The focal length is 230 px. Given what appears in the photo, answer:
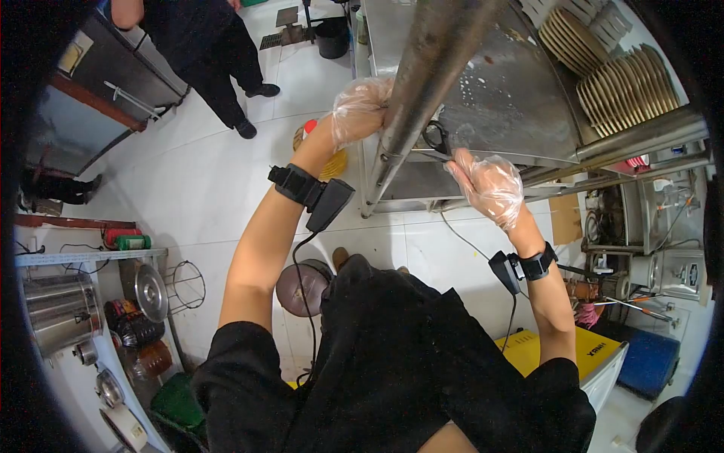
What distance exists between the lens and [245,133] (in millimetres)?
1253

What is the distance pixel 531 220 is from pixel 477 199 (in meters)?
0.090

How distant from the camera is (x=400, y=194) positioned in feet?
2.392

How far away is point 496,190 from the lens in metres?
0.254

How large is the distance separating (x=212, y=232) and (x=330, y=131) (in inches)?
56.61

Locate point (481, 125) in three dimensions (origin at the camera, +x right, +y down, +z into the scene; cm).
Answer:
(18.0, -17.1, 30.8)

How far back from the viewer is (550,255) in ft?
0.816

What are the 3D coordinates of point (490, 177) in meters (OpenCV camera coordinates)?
(0.150, -0.069, 0.252)

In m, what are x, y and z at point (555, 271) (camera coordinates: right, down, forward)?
(0.260, 0.052, 0.241)

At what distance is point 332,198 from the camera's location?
274 millimetres

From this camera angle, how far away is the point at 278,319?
1270 mm

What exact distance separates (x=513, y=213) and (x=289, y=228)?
0.940ft

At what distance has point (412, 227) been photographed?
4.467ft

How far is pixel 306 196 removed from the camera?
26.9cm

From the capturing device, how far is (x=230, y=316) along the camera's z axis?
0.676 feet

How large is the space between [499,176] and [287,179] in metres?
0.255
